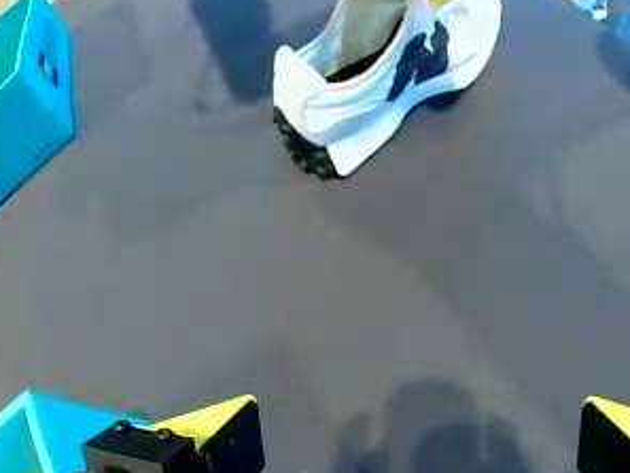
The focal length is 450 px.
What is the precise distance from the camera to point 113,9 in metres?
0.732

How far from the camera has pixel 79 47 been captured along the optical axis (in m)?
0.697

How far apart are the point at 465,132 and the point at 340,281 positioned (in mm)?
183

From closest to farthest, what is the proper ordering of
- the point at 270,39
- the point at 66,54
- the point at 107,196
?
the point at 107,196, the point at 270,39, the point at 66,54

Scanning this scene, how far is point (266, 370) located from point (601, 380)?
0.261 metres

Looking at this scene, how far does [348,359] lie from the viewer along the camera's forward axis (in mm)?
334

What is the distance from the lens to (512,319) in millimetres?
312

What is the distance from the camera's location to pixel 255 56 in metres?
0.527

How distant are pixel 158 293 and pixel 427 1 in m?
0.352

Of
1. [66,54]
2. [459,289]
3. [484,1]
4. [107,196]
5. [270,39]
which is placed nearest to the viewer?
[459,289]

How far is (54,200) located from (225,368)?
349 mm

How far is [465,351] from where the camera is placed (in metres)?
0.312

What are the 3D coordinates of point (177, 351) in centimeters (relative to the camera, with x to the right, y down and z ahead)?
(-12.6, 9.9, 37.7)

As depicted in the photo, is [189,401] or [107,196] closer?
[189,401]

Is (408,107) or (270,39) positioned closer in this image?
(408,107)

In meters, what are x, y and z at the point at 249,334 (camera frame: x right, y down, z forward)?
(-0.057, 0.080, 0.366)

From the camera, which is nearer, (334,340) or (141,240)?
(334,340)

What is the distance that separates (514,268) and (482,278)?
0.028 m

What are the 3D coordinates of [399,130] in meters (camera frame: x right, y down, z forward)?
(0.079, -0.102, 0.417)

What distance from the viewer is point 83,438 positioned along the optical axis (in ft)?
0.841

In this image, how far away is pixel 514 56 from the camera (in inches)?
16.82

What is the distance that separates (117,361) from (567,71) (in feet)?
1.785

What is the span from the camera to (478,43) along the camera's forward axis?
0.396 m
